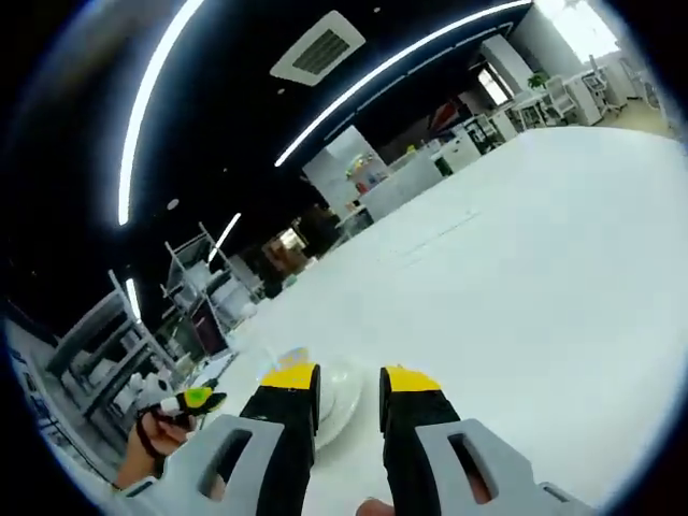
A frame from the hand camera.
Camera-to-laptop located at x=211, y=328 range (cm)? 78.3 cm.
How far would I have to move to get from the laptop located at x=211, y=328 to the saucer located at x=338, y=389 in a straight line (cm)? 78.1 cm.
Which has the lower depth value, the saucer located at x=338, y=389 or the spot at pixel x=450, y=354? The spot at pixel x=450, y=354.
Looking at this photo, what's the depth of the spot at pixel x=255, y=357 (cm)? 58.3 cm.
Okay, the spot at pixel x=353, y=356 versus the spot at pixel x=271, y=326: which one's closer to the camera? The spot at pixel x=353, y=356.
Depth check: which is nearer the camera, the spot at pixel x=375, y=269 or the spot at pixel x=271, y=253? The spot at pixel x=375, y=269.
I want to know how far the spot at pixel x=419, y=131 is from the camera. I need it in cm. 452.7 cm.
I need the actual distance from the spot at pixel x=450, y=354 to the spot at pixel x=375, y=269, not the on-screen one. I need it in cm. 37.0 cm.
